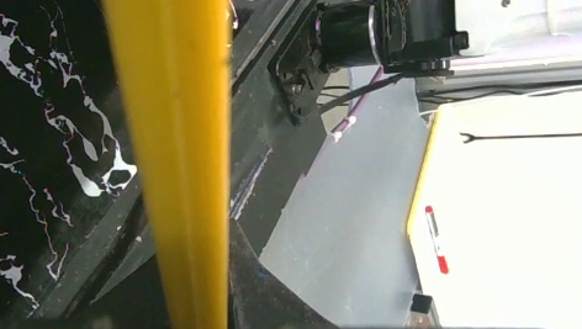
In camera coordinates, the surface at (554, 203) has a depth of 291 cm.
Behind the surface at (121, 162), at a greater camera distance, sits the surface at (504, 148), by 299 cm.
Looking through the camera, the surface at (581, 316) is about 244 cm away.
